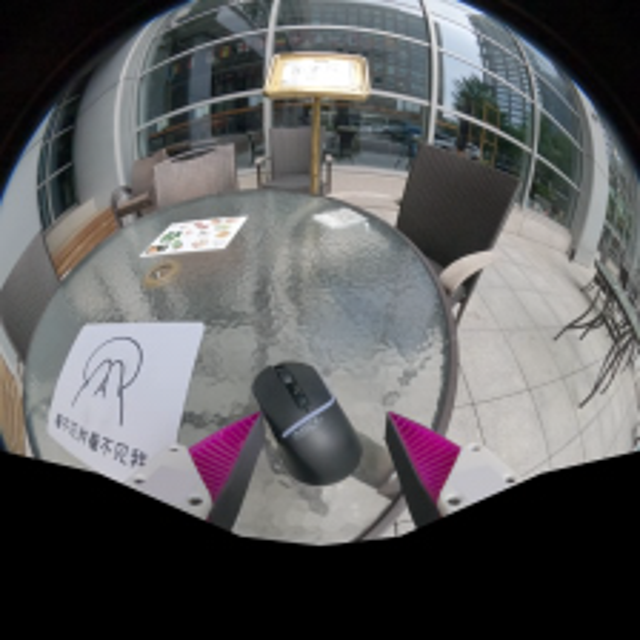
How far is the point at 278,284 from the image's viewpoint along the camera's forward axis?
1.122 ft

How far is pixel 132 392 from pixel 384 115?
325.0cm

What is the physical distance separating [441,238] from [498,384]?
0.832 meters

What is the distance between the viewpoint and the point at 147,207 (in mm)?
1972

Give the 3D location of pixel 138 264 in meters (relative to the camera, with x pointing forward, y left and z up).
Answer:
(0.394, 0.367, 0.111)

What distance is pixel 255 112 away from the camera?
201.7 centimetres

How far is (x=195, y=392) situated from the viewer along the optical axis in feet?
0.722

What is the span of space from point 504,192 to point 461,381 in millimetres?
908

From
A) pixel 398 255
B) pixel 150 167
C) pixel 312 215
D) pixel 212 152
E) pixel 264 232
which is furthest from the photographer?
pixel 150 167

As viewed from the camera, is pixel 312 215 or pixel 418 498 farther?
pixel 312 215

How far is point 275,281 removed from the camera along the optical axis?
34.7 centimetres

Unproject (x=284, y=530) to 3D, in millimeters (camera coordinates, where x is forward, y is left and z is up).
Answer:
(136, 28, -160)

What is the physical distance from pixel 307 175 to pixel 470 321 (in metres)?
1.947

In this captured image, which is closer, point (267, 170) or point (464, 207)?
point (464, 207)

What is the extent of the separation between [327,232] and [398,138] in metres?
2.881

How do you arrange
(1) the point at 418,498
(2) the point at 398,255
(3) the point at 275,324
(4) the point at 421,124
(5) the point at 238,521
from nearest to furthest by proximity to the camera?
(1) the point at 418,498 < (5) the point at 238,521 < (3) the point at 275,324 < (2) the point at 398,255 < (4) the point at 421,124

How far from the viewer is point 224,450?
0.337 ft

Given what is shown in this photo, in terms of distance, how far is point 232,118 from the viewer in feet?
6.715

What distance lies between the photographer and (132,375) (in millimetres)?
223

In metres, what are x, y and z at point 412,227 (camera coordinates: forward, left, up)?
(1.068, -0.435, 0.434)

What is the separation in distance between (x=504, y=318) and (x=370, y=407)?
175.0 centimetres

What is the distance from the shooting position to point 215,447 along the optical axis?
0.104m

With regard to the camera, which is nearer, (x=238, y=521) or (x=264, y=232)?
(x=238, y=521)
